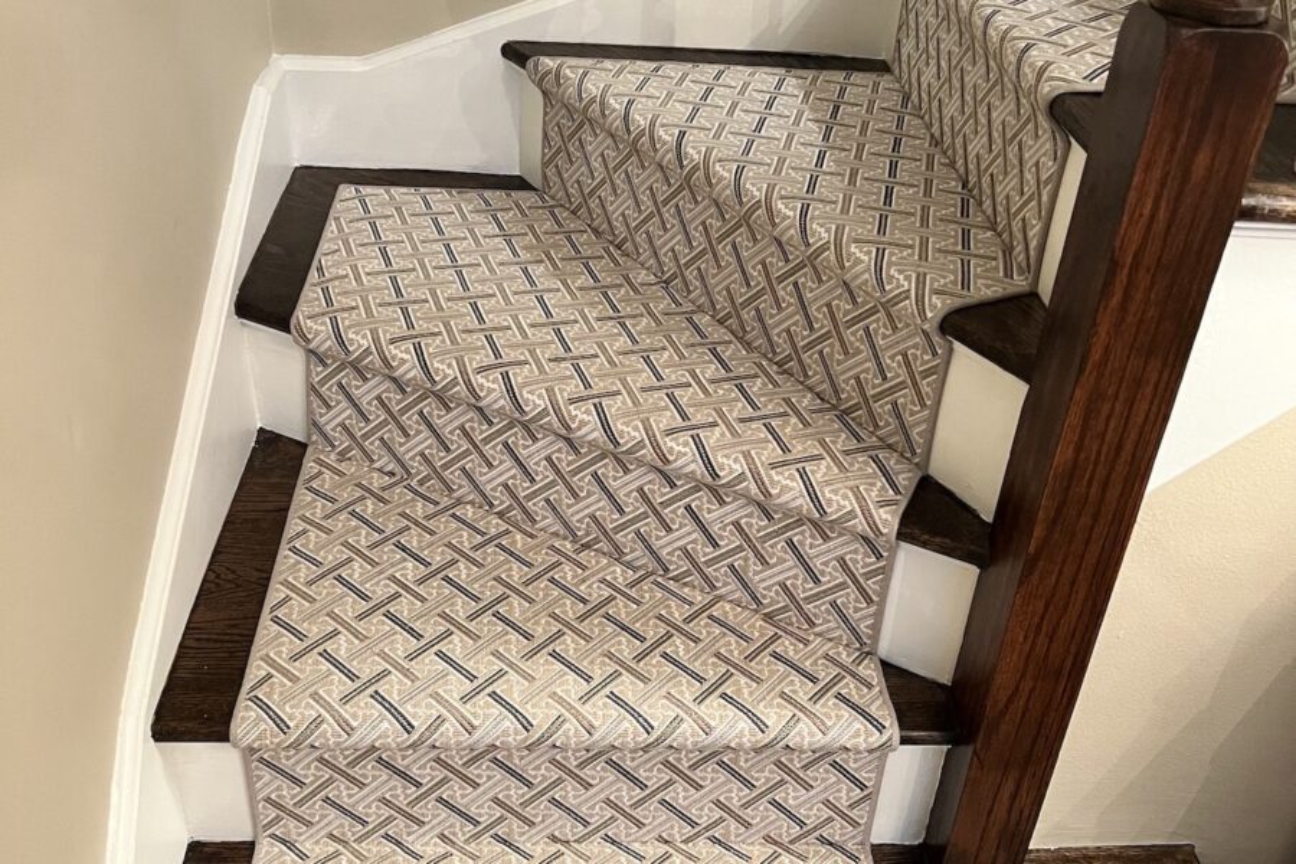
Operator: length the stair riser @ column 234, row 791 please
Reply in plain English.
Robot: 0.87 metres end to end.
